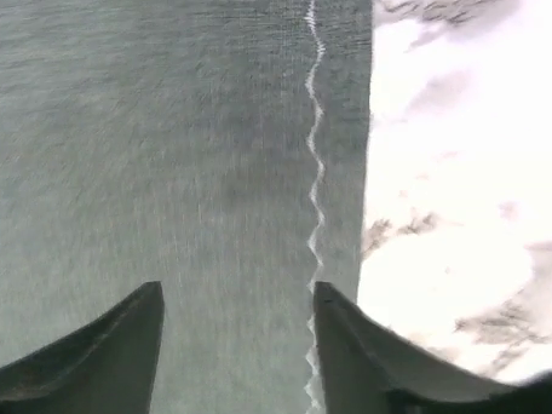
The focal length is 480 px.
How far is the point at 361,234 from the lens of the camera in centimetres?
21.1

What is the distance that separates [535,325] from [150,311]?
0.663 ft

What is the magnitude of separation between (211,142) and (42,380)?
0.126 meters

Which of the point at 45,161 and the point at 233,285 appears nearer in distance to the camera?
the point at 45,161

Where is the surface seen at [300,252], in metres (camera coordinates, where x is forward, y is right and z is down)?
(0.213, 0.011, 0.020)

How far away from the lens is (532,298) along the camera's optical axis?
0.234 meters

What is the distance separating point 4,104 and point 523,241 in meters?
0.225

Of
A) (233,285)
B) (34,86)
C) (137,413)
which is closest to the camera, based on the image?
(137,413)

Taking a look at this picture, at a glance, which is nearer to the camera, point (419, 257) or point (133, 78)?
point (133, 78)

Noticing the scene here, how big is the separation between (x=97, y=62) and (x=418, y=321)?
0.608 feet

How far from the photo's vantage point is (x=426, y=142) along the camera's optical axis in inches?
7.65

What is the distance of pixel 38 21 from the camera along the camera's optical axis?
0.163 m

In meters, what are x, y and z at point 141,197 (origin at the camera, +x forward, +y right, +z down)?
(0.196, -0.056, -0.004)

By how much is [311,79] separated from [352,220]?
6.4cm

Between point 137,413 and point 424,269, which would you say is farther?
point 424,269

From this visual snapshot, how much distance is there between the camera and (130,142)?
18.5 centimetres

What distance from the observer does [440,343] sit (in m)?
0.244

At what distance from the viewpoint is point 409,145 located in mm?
195

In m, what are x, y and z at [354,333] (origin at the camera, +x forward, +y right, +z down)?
(0.100, 0.016, 0.027)

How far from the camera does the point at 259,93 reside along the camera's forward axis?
180mm

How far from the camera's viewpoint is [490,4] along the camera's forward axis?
17.3 centimetres

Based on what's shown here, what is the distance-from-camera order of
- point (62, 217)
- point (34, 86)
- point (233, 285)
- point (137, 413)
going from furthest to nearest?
point (233, 285)
point (62, 217)
point (34, 86)
point (137, 413)

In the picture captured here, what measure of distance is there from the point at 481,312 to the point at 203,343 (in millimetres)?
139
